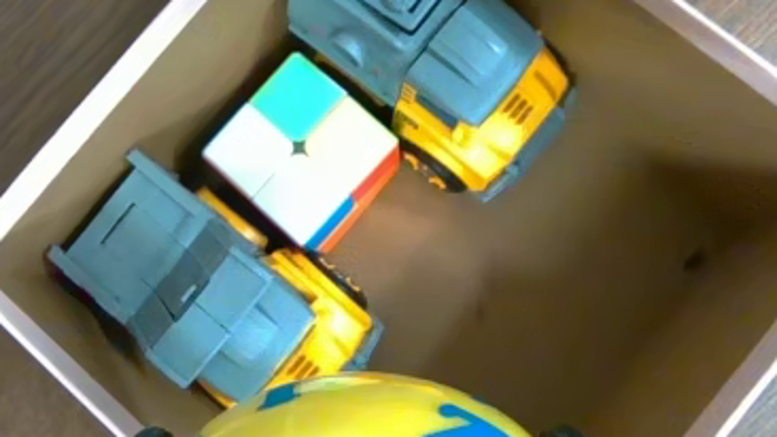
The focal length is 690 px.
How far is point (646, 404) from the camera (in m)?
0.223
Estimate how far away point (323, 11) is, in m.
0.230
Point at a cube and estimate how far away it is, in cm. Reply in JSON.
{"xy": [302, 151], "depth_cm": 24.0}
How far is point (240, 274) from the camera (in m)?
0.209
